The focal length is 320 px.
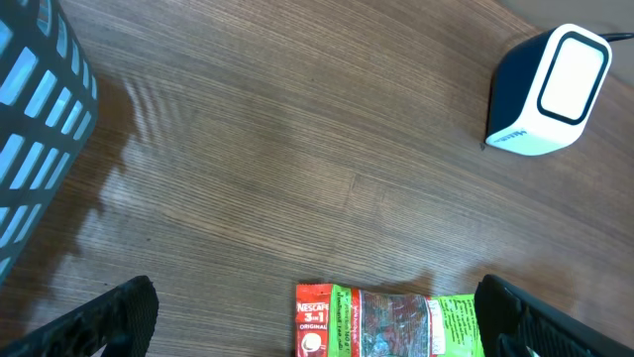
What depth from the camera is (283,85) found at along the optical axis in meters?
0.319

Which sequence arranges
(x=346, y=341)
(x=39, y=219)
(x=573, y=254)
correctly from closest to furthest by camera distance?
1. (x=39, y=219)
2. (x=346, y=341)
3. (x=573, y=254)

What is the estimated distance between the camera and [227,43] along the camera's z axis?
0.306 metres

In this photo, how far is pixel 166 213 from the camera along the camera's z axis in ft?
0.905

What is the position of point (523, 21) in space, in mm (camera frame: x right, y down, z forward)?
(276, -213, 428)

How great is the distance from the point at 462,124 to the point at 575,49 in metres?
0.127

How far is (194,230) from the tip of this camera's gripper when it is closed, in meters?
0.215

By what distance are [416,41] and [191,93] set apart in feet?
0.845

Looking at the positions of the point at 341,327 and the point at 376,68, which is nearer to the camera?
the point at 341,327

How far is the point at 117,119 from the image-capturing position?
10.68 inches

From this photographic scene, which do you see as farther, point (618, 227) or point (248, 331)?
point (618, 227)

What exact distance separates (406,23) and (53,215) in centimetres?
39.4

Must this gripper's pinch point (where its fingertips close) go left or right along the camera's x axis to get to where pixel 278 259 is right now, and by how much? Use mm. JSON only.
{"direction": "left", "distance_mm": 36}

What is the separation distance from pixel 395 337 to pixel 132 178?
0.284 metres

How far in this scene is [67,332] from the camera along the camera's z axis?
2.49 inches

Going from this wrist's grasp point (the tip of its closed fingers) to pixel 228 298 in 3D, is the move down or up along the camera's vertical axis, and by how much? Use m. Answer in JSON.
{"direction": "down", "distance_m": 0.072}

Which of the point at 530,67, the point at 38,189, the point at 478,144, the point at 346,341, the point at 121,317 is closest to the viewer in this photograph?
the point at 121,317

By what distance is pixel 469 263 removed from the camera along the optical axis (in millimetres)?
364

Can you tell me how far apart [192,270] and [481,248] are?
0.313 metres

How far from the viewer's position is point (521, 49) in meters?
0.360

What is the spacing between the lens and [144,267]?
0.876 feet

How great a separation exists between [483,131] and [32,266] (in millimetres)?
463

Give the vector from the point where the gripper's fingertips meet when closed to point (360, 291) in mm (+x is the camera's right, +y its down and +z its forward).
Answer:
(42, 75, 218)

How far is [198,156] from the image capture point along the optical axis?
0.288 m

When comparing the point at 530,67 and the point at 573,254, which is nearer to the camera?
the point at 530,67

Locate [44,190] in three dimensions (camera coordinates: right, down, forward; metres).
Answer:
(-0.194, 0.008, 0.225)

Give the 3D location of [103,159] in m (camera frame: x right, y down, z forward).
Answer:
(-0.179, -0.017, 0.265)
